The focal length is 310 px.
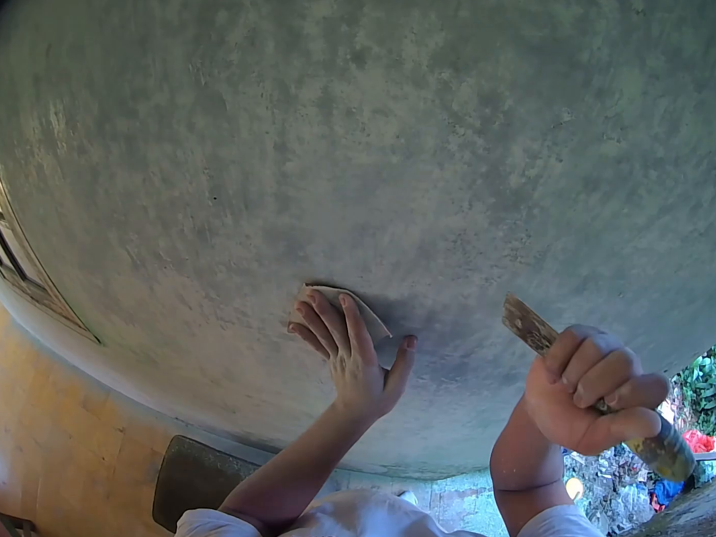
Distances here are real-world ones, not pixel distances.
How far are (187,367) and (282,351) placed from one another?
30.5 centimetres

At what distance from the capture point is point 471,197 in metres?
0.20

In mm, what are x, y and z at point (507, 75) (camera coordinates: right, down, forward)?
(78, -108, 134)

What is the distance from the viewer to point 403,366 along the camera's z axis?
0.31 metres

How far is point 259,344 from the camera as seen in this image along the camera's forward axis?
0.41 metres

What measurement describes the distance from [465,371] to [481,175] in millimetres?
271

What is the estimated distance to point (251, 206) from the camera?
0.774ft

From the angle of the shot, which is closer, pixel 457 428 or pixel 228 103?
pixel 228 103

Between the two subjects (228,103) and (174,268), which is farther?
(174,268)

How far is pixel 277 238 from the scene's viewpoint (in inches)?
10.11

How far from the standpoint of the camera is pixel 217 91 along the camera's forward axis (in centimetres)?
16.8

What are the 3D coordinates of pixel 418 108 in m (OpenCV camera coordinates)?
(0.033, -0.093, 0.162)

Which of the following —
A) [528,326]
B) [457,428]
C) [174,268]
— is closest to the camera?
[528,326]

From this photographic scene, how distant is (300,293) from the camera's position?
0.994 feet

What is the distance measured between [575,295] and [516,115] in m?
0.19

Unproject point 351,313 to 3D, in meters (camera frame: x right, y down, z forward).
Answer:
(-0.006, 0.042, 0.292)

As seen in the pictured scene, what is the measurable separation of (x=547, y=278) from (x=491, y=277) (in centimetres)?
5.2

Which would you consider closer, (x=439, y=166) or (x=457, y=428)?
(x=439, y=166)

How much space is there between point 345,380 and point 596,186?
12.01 inches

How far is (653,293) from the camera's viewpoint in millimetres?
213

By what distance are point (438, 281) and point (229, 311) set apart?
0.25m

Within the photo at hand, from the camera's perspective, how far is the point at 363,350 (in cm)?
30.5

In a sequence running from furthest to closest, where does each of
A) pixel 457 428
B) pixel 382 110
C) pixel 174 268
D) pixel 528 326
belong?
pixel 457 428 → pixel 174 268 → pixel 528 326 → pixel 382 110
